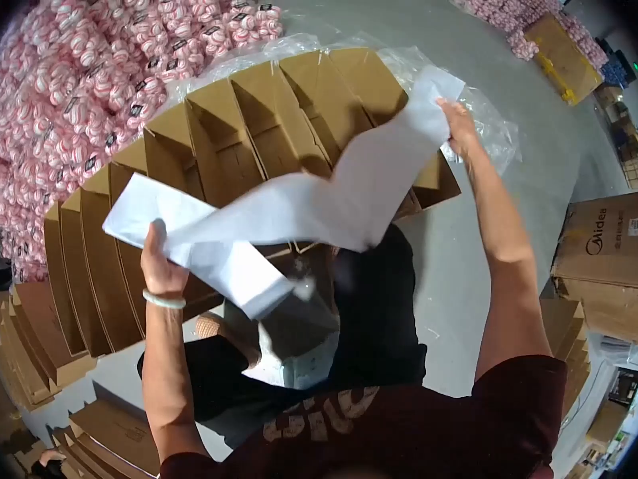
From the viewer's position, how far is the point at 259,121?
760 millimetres

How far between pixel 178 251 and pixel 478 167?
19.63 inches

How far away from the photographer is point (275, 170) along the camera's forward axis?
79.4 cm

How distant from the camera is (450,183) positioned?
551mm

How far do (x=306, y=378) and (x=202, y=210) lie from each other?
50.1 cm

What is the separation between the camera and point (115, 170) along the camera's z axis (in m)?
0.513

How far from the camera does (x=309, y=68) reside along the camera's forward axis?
0.651 metres

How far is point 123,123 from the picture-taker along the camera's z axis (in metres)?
0.610

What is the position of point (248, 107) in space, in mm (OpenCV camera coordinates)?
(-227, -429, 690)

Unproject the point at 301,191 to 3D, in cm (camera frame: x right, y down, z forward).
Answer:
(-2.4, -6.4, 32.5)

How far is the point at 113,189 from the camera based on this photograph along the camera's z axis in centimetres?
49.1

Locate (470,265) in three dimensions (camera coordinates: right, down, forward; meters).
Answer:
(0.588, 0.099, 0.813)

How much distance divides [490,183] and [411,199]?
228 millimetres

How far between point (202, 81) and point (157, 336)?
87.8 centimetres

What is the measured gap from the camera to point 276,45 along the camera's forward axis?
0.776 m

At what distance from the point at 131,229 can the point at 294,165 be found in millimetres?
606

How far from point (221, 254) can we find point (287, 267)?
0.360 m

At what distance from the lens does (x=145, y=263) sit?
0.285 metres
